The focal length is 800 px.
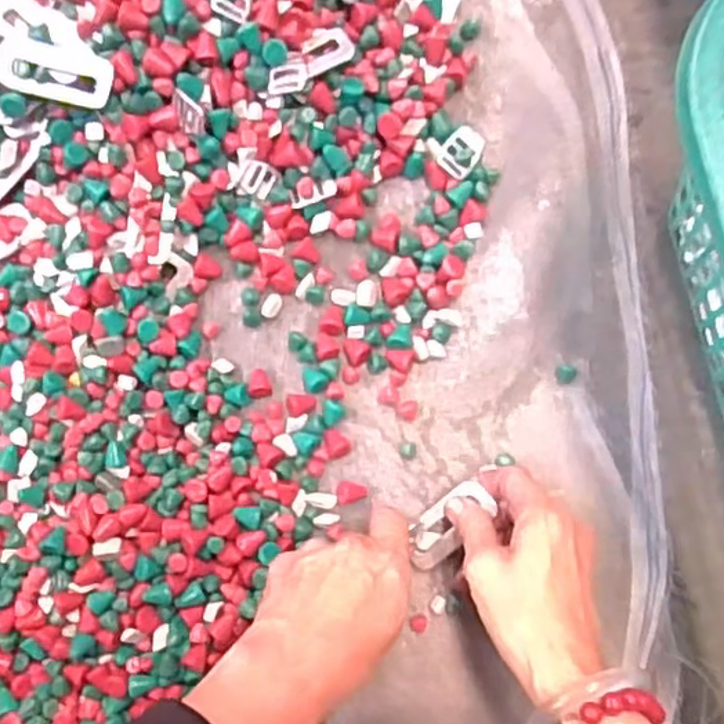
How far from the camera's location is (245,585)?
17.69 inches

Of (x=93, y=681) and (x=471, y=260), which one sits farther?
(x=471, y=260)

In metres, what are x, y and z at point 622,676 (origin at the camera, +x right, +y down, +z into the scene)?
(0.119, 0.145, 0.372)

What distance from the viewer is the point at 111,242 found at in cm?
47.0

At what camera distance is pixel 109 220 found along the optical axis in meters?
0.469

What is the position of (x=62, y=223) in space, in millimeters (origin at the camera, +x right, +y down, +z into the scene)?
(-178, -82, 471)

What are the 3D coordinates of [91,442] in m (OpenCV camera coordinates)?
(-0.162, 0.048, 0.466)

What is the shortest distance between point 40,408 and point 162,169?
0.523ft

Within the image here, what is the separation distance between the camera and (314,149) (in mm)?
486

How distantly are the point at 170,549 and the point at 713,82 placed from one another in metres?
0.351

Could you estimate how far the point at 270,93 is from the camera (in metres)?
0.471

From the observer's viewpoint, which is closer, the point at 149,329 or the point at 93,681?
the point at 93,681

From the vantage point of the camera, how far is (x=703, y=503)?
48.5 centimetres

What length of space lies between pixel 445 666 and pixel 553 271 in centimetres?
23.8

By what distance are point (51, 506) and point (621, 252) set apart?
36.8 cm

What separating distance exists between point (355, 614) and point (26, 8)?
369 millimetres

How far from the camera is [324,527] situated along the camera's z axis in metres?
0.469

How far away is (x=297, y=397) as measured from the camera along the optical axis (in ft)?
1.558

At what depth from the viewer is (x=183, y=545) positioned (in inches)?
17.69

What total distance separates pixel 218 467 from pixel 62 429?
0.315ft
